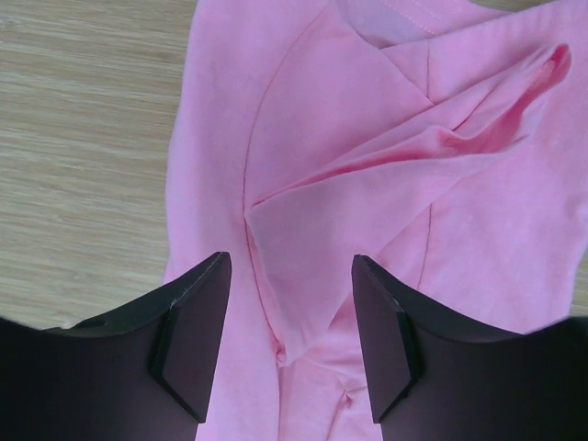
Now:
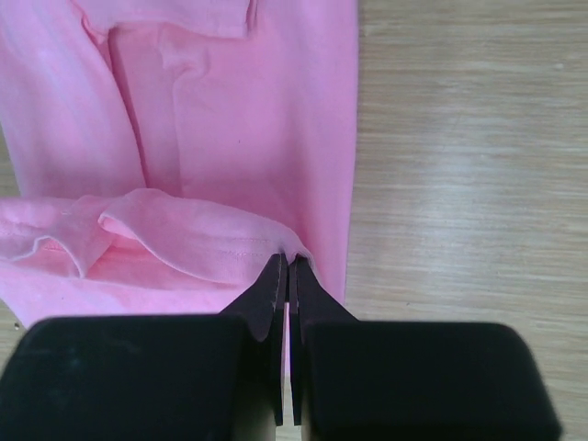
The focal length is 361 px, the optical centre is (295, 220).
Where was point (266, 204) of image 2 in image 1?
out of view
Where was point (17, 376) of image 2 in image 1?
on the gripper
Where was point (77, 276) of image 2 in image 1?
out of view
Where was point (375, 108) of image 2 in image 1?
out of view
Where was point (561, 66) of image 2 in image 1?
out of view
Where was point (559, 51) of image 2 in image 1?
out of view
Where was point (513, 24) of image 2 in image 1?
out of view
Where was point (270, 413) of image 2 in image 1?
on the gripper
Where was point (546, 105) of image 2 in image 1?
out of view
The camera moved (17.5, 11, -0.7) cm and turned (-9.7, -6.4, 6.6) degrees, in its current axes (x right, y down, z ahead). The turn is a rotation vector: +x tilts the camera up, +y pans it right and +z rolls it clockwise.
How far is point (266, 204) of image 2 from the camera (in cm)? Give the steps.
In image 1: out of view, so can't triangulate
Estimated depth ~ 22.7 cm
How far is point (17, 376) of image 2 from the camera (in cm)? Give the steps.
In image 1: it moves with the camera, so can't triangulate
Estimated depth ~ 3.2 cm
